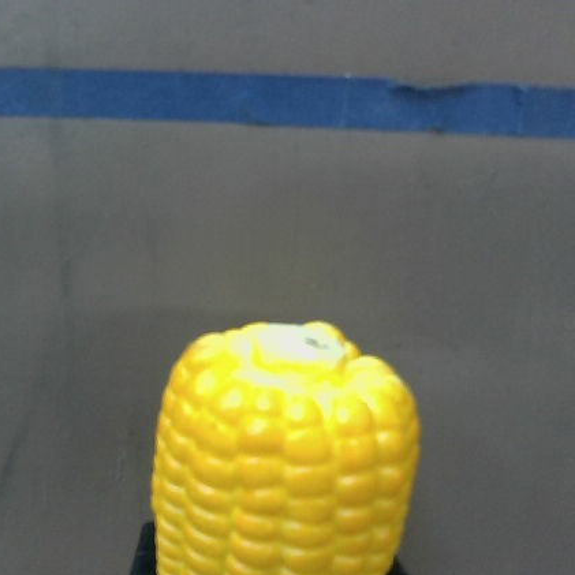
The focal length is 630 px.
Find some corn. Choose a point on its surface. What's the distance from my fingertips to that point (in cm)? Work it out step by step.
Where the fingertips would meet: at (255, 556), depth ≈ 16.0 cm
Corn: at (287, 454), depth ≈ 10.2 cm
Ahead = object depth − fingertip depth = 10.2 − 16.0 = -5.8 cm
Right of the fingertips ≈ 0.1 cm
Down from the fingertips ≈ -3.8 cm
Distance = √(ahead² + right² + down²) = √((-5.8)² + 0.1² + (-3.8)²) = 6.9 cm
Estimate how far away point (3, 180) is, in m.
0.141
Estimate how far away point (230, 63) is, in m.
0.127
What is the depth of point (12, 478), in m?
0.165
